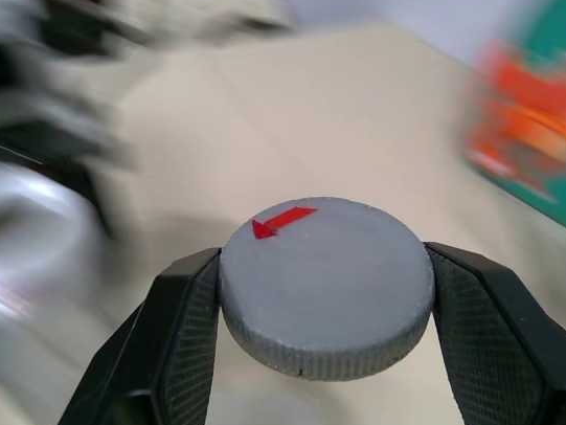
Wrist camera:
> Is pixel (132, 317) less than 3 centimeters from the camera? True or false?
false
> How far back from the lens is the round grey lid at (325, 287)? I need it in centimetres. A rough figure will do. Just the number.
9
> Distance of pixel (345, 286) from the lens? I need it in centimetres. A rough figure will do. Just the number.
9
